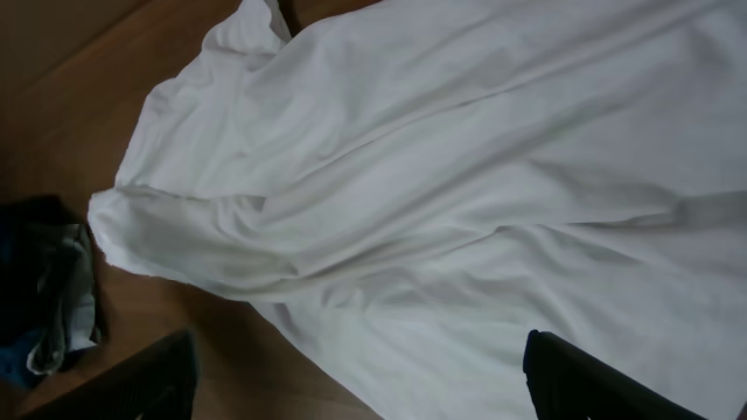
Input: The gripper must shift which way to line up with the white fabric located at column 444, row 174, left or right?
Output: right
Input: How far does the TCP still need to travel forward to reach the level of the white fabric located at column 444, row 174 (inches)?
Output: ~8.0 inches
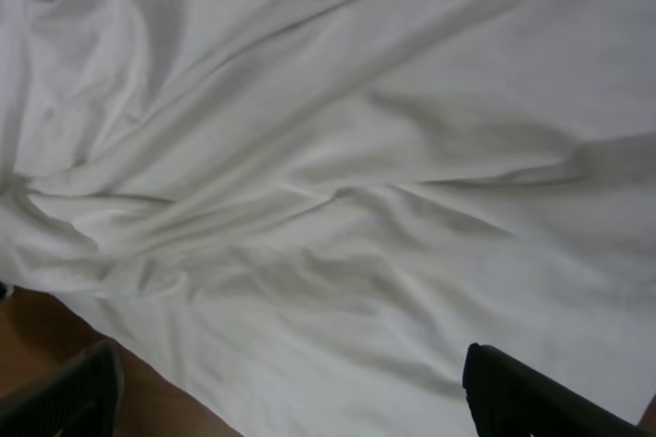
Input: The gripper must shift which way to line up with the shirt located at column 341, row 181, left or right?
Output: right
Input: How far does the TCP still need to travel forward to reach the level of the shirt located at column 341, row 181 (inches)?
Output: ~5.2 inches
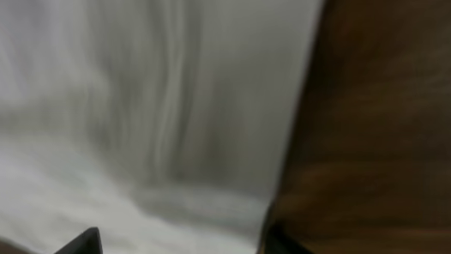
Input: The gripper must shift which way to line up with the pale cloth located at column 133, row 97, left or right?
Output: left
